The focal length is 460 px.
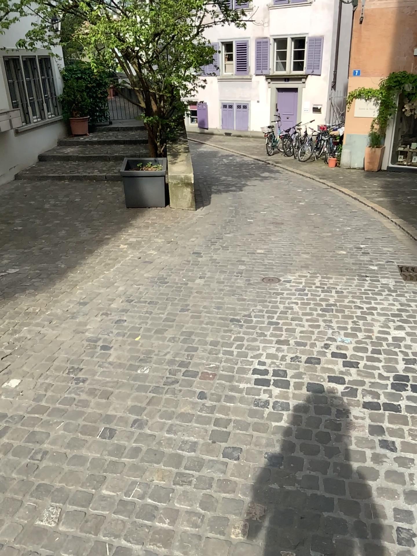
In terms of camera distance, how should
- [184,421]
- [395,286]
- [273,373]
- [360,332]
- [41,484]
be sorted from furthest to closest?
[395,286] > [360,332] > [273,373] > [184,421] > [41,484]

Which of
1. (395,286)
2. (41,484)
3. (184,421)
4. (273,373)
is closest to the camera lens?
(41,484)

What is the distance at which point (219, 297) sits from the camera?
155 inches

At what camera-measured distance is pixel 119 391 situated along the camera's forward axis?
8.77 ft

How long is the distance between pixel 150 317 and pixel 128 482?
5.55 feet

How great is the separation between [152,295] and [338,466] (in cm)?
232

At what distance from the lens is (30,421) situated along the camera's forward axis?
2428 millimetres

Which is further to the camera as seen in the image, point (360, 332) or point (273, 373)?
point (360, 332)

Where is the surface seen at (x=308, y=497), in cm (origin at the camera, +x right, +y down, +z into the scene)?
(42, 94, 192)

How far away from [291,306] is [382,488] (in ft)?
6.23

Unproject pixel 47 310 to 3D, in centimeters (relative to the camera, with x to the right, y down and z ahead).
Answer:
(-130, 31, 375)

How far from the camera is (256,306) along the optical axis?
3.76 metres

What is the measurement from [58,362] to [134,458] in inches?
42.0

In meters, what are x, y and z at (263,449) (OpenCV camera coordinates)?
(0.26, 0.84, 2.19)

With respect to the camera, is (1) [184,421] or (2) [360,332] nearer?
(1) [184,421]

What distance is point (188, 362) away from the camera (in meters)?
2.97

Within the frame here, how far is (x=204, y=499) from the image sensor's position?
1.92 m

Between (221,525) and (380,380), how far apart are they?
135 cm

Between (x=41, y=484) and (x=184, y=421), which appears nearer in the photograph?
(x=41, y=484)

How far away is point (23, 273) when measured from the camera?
15.1 ft

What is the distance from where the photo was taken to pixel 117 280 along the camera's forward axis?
438cm

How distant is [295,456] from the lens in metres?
2.14

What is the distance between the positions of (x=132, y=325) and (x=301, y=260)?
2.14 meters
